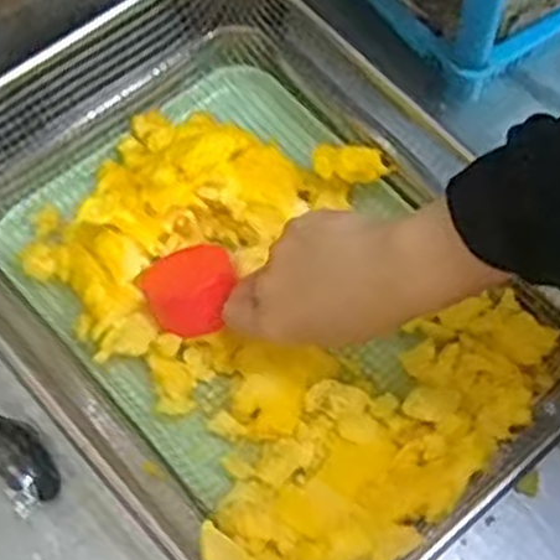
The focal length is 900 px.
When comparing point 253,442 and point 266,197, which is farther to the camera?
point 266,197

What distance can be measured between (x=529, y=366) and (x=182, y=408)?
20.2 cm

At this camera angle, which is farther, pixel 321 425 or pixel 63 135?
pixel 63 135

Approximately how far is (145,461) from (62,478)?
0.062 m

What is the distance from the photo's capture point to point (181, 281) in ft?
1.742

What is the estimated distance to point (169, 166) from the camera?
548 mm

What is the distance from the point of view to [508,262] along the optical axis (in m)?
0.394

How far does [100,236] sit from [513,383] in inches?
9.95

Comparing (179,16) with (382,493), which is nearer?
(382,493)

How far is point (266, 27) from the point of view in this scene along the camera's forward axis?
608mm

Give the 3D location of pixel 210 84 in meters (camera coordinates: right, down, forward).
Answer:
(-0.046, -0.128, 0.616)

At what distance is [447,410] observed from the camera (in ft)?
1.634

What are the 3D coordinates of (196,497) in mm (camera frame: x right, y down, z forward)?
(-46, 119, 493)

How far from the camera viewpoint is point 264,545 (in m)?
0.450

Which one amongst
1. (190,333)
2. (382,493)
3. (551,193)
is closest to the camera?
(551,193)

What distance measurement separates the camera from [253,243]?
574 millimetres

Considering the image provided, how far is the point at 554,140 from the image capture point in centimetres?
38.5

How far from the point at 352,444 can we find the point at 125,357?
0.474ft

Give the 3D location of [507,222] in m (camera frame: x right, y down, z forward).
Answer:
(0.100, -0.025, 0.394)

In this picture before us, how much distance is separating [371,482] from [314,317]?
0.100 meters

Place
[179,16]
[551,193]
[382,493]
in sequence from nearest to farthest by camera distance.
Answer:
[551,193] < [382,493] < [179,16]

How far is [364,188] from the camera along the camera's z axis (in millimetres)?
583

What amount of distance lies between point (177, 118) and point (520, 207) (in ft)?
0.945
